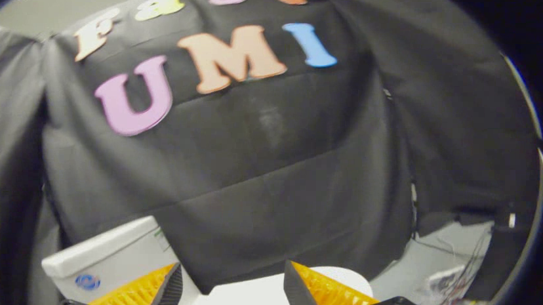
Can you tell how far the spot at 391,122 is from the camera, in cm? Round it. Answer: 90 centimetres
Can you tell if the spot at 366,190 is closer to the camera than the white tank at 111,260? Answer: No
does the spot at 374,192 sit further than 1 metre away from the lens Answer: No
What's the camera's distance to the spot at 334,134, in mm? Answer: 812 millimetres
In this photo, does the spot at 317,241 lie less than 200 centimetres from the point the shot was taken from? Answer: Yes
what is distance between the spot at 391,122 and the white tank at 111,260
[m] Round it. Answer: 1.13 metres
